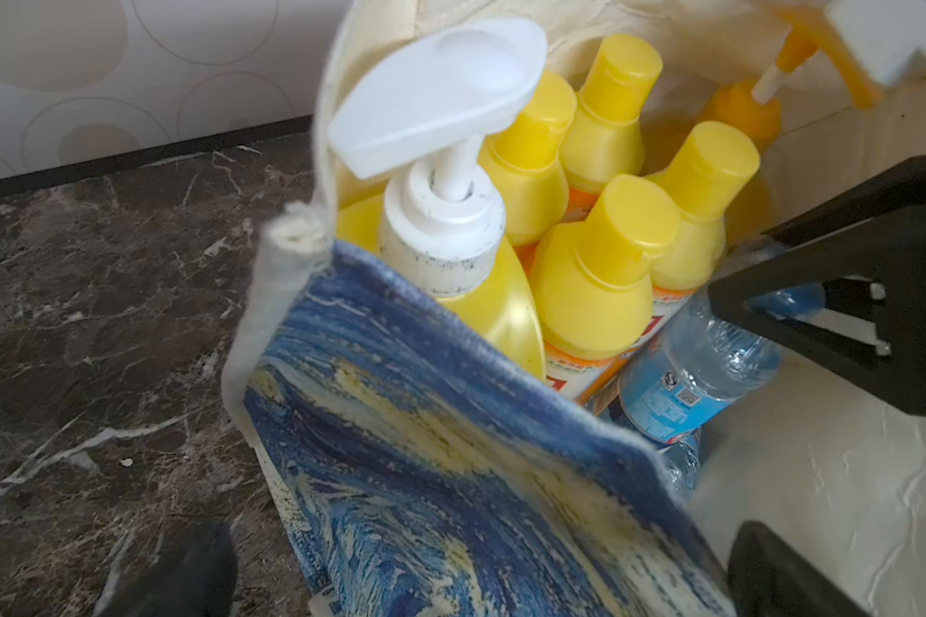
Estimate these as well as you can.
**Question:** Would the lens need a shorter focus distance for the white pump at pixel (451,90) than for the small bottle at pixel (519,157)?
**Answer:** yes

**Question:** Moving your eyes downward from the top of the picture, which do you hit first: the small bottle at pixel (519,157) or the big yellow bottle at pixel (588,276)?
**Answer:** the small bottle

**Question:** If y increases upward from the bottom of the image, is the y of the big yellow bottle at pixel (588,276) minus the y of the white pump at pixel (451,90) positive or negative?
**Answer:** negative

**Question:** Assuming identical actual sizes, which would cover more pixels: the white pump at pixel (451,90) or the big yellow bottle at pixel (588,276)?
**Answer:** the white pump

